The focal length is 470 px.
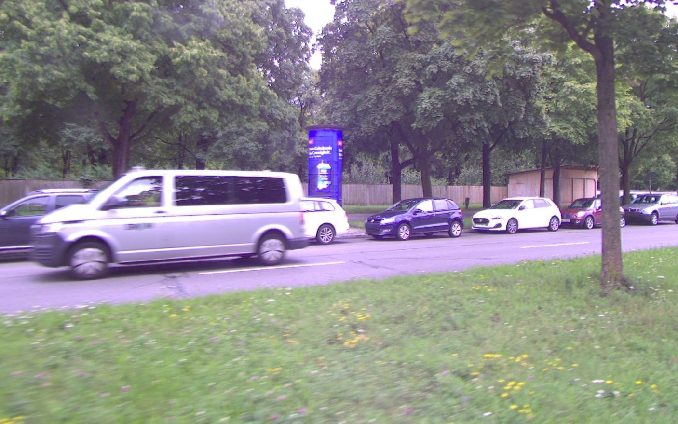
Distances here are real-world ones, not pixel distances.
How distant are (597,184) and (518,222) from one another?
46.6 feet

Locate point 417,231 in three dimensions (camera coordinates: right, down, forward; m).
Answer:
(3.05, 0.73, 18.44)

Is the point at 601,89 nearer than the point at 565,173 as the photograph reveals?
Yes

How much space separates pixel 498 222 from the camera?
19.2 m

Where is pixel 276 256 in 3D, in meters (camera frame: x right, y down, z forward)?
(-1.41, 0.96, 10.80)

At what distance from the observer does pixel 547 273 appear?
658cm

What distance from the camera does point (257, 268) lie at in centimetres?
942

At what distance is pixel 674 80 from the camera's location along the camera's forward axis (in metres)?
5.94

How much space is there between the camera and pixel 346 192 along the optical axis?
4035cm

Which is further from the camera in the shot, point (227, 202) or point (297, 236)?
point (297, 236)

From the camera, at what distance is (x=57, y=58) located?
47.8 feet

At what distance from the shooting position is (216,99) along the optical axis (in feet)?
58.0

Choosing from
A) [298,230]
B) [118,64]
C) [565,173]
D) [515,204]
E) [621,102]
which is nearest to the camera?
[298,230]

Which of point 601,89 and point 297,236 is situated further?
point 297,236

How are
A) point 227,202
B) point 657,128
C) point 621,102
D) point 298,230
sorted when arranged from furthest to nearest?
point 657,128
point 621,102
point 298,230
point 227,202

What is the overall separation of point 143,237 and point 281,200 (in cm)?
285

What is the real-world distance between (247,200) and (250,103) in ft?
32.7

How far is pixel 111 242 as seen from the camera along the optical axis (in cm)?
849

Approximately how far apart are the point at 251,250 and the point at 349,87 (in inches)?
578

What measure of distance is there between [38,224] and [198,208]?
15.7 ft

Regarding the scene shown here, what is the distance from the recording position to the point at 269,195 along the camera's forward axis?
10.2m

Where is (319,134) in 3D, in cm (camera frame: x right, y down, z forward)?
(-77, -288, 1837)

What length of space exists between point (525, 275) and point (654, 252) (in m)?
4.67
